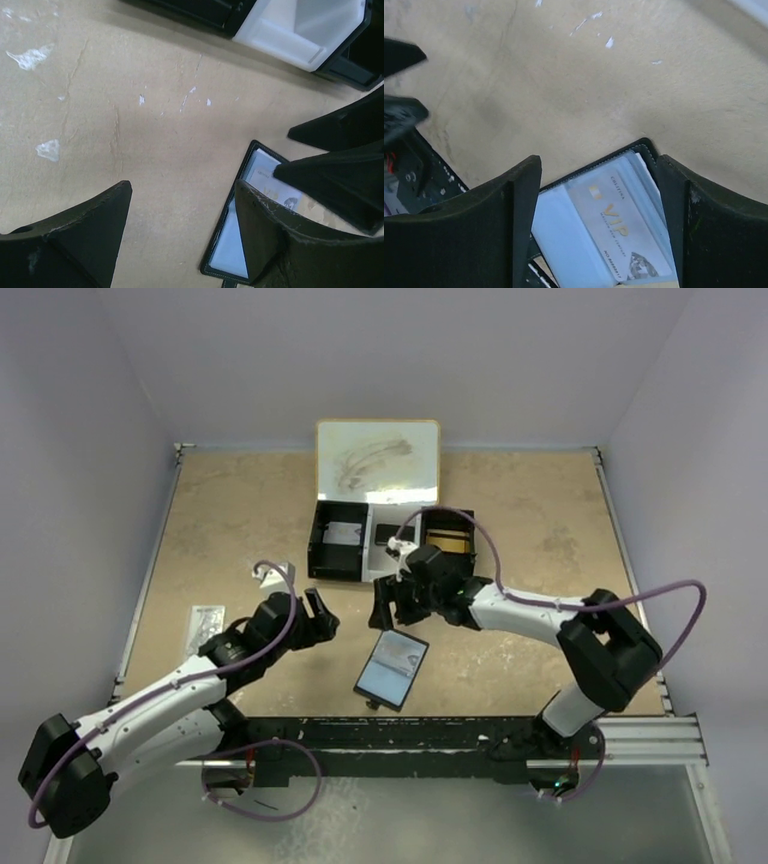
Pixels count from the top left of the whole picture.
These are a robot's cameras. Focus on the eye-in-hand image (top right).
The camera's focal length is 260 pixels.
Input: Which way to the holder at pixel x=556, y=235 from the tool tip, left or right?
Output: left
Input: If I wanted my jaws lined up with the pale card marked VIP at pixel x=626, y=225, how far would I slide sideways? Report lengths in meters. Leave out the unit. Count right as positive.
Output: 0.020
